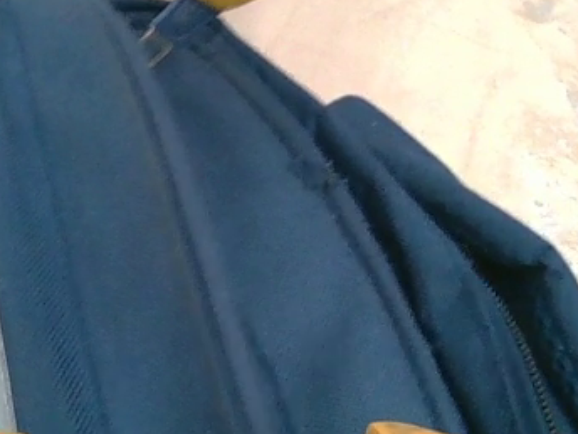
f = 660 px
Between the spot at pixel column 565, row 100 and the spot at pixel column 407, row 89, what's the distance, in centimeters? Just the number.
6.4
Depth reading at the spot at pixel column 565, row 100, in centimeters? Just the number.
29.6
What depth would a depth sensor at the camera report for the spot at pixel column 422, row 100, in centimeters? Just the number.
29.9
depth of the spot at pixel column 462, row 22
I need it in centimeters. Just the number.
32.2
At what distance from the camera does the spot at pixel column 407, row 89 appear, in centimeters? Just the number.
30.2
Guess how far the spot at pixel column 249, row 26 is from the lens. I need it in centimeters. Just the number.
32.6
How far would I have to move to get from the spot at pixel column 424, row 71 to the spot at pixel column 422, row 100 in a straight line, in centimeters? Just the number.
1.7
